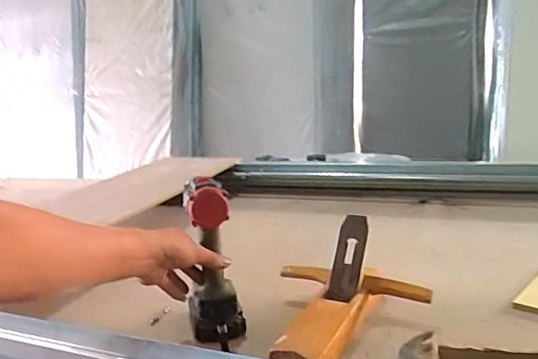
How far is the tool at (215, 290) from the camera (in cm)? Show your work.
Edge pixels: (197, 177), (223, 351)
Actual span parallel to the image plane ≈ 25.0 cm
Apparent span = sqrt((223 - 197)^2 + (351 - 177)^2) = 176 px
Focal length ≈ 510 px
Depth = focal length * actual span / apparent span = 510 * 25.0 / 176 = 72.4 cm
